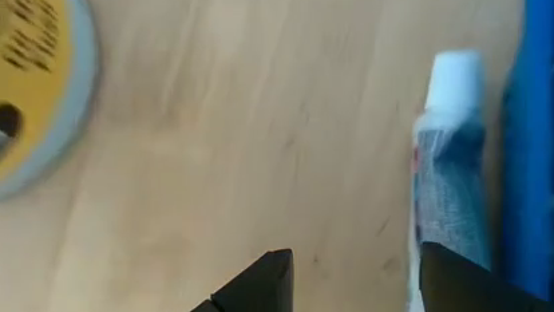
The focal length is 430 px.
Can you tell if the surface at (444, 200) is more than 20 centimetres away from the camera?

No.

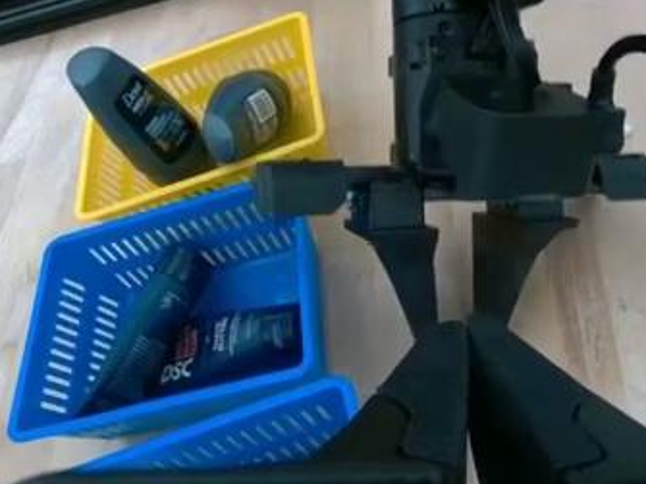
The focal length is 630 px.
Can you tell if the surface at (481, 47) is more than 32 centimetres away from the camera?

No.

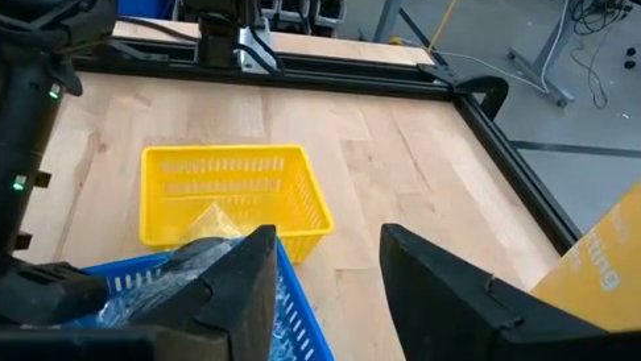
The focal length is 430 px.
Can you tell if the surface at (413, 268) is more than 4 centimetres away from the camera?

Yes.

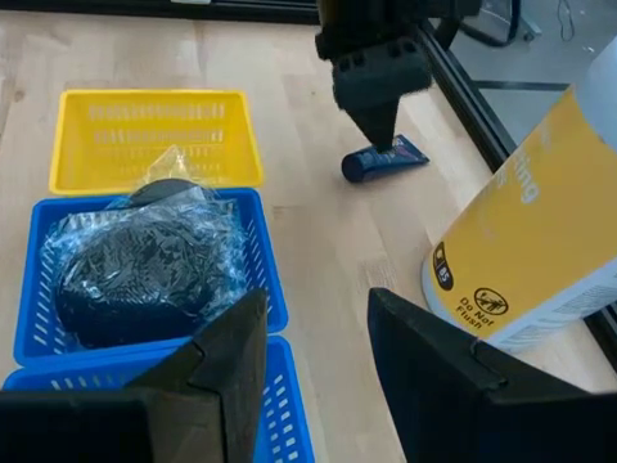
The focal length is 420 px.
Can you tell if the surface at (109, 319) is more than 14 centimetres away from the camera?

Yes.

